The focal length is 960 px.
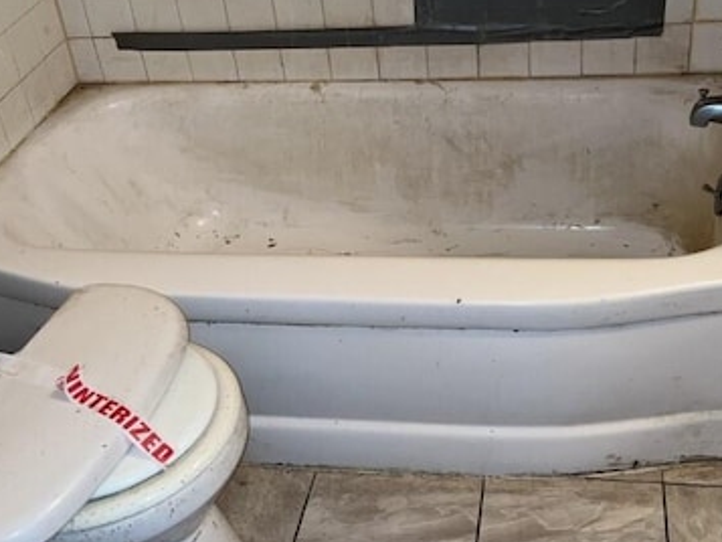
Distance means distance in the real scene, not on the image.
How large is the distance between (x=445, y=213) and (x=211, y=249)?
536mm

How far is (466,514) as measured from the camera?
162 centimetres

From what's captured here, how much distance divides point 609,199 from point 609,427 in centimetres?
64

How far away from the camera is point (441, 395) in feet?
5.21

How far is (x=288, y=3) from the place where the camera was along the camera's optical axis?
2044 millimetres

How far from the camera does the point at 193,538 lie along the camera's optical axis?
142cm

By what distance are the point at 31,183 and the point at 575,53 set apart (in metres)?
1.14

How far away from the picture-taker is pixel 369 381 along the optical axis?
1.59 metres

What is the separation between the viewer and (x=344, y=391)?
1618 mm

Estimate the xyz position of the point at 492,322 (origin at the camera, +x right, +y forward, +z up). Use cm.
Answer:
(20, 146, -8)

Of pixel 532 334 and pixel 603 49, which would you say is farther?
pixel 603 49

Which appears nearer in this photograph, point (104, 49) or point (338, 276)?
point (338, 276)

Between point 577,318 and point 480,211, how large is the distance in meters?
0.74

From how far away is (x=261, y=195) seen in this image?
224cm

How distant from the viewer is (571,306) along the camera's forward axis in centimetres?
143

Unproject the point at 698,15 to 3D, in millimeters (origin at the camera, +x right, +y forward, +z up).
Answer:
(688, 1910, 521)

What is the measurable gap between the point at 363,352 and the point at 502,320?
241 millimetres

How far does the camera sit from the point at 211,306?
154 centimetres

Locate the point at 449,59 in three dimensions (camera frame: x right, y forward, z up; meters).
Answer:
(0.19, 2.05, 0.46)

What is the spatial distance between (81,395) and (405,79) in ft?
3.62

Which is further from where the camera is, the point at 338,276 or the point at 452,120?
the point at 452,120
